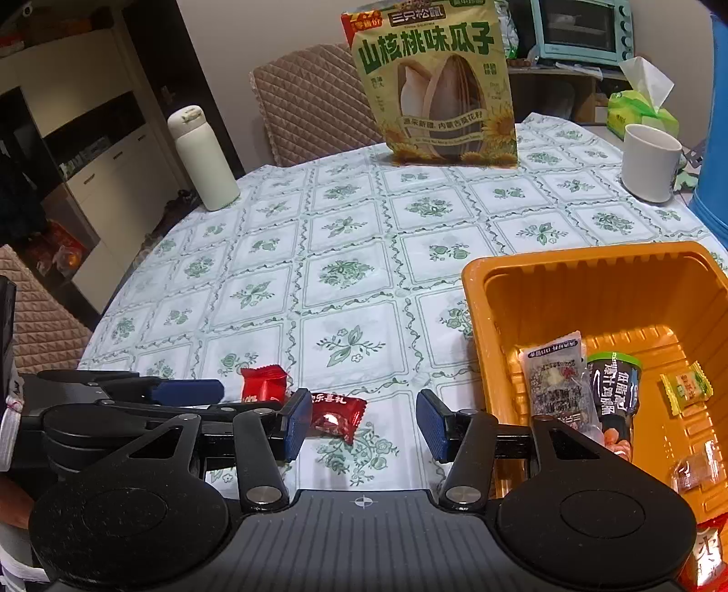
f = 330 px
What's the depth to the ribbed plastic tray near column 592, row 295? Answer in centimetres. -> Somewhere near 19.6 cm.
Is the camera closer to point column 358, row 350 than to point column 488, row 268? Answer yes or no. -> No.
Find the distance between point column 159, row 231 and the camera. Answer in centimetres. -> 226.2 cm.
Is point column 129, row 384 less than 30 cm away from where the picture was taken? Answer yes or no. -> Yes.
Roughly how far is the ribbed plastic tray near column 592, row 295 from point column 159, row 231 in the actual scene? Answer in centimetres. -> Estimated: 278.0 cm.
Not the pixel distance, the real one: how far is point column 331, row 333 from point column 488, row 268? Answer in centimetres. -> ~13.9 cm
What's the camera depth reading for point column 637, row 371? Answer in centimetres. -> Close to 16.6 cm.
